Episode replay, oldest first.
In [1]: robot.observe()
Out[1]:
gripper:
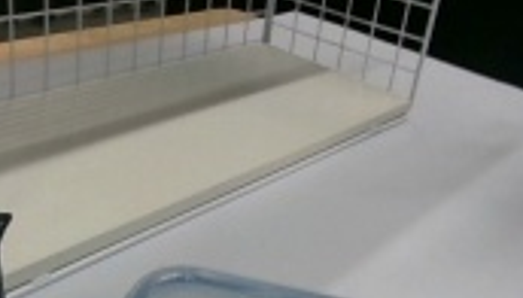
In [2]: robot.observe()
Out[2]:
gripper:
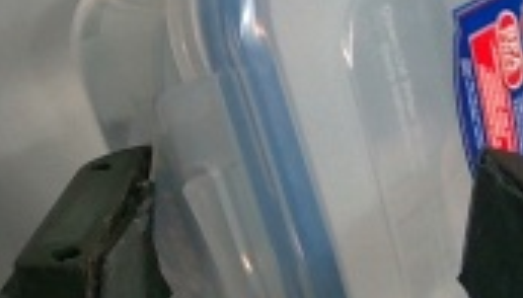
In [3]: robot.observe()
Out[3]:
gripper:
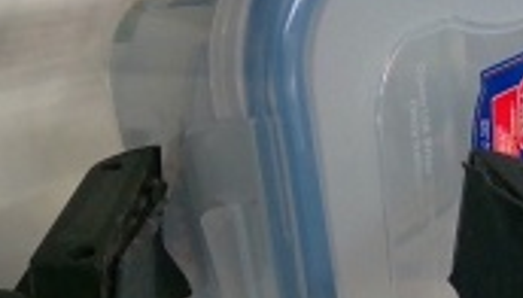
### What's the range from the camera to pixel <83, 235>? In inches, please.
3 inches

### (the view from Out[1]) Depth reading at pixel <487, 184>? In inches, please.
18 inches

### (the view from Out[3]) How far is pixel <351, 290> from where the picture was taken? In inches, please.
4 inches

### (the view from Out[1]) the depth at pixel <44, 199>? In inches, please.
13 inches

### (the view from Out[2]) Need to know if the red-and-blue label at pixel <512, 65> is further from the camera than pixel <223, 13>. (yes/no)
yes

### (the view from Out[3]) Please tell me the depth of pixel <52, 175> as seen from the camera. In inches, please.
6 inches

